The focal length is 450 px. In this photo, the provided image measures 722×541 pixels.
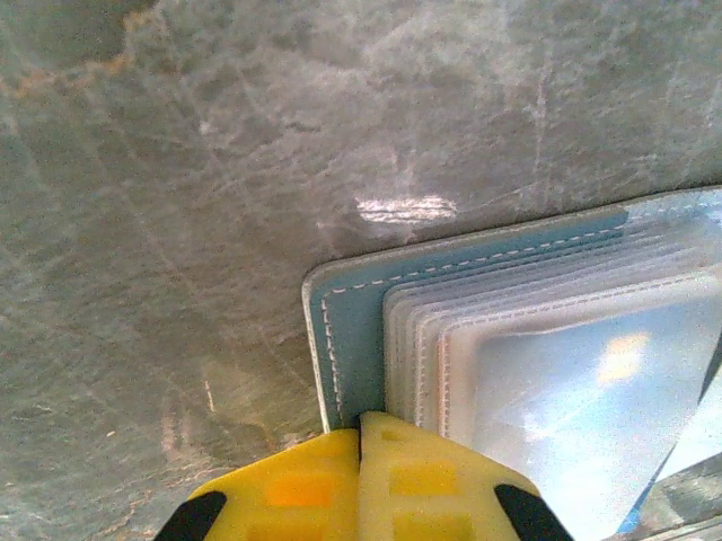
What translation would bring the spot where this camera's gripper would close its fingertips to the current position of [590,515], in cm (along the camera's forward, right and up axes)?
(2.0, 6.0, -2.9)

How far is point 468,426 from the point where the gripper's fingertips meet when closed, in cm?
2.3

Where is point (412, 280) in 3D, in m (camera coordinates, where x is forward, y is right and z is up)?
(0.074, 0.009, -0.001)

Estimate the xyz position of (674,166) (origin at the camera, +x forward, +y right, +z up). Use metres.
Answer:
(0.080, 0.058, 0.019)

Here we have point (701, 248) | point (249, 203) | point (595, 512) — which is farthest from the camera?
point (595, 512)

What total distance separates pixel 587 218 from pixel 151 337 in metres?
0.075

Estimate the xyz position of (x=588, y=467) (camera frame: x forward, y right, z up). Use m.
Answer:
(0.101, 0.053, -0.045)

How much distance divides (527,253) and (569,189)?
0.013 metres

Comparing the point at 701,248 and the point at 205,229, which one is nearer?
the point at 205,229

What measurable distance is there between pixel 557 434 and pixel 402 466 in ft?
0.132

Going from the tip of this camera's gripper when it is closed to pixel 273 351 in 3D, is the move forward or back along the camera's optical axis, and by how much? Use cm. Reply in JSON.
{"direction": "back", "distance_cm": 1.7}

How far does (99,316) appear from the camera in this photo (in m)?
0.063

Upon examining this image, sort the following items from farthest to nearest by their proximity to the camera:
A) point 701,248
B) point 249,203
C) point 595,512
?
point 595,512, point 701,248, point 249,203

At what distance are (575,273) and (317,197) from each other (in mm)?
47

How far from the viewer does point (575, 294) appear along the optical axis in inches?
2.86

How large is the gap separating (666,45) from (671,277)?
3.8 centimetres

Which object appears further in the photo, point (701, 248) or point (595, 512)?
point (595, 512)

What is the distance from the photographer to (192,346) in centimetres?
7.1

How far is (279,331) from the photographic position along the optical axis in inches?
2.92

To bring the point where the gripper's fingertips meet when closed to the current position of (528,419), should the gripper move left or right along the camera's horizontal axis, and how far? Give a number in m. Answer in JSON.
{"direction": "right", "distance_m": 0.032}

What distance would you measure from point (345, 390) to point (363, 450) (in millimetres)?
12

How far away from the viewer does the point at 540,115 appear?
2.58 inches

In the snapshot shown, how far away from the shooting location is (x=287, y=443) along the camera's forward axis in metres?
0.092

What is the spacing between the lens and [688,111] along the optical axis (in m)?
0.073

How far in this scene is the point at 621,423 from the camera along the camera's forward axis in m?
0.094

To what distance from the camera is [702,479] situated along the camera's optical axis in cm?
19.0
